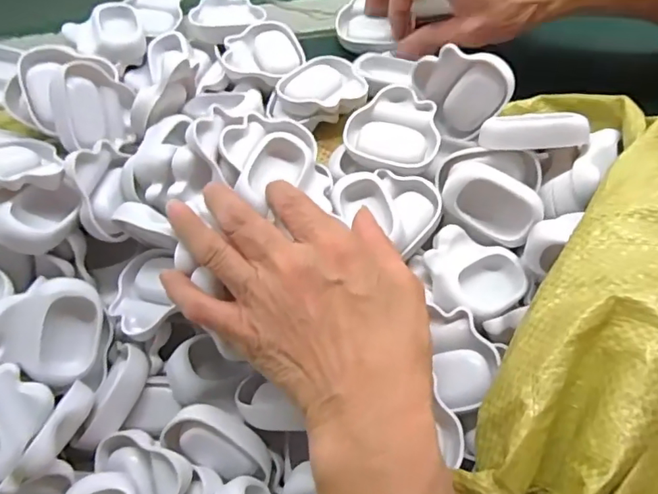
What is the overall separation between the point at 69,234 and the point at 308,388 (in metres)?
0.198

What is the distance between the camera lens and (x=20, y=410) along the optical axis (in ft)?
0.911

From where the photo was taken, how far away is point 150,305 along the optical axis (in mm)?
333

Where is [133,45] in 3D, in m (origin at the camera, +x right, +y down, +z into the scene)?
(-0.157, -0.161, 0.414)

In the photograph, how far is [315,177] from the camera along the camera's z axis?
0.343m

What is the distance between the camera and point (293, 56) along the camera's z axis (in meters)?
0.410

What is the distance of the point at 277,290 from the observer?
0.252 metres

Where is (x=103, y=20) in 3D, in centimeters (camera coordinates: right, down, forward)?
(-18.6, -18.6, 42.4)

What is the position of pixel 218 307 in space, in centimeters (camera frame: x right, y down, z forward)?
(-5.5, 3.0, 25.8)

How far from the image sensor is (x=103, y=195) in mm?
349

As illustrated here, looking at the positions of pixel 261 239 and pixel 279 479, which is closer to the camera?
pixel 261 239

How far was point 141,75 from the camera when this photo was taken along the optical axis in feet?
1.395

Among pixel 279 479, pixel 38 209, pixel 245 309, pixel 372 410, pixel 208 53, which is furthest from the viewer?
pixel 208 53

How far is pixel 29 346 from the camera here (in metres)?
0.295

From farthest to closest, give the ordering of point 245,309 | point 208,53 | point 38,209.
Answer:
point 208,53 → point 38,209 → point 245,309

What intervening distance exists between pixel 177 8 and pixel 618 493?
463mm

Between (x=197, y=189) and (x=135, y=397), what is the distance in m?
0.133

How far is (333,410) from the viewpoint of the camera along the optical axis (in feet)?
0.752

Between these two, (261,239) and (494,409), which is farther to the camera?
(261,239)

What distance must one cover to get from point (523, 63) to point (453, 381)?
282mm

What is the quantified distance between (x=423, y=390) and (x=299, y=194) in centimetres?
11.7

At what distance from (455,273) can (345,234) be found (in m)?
0.089

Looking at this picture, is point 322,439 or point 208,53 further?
point 208,53
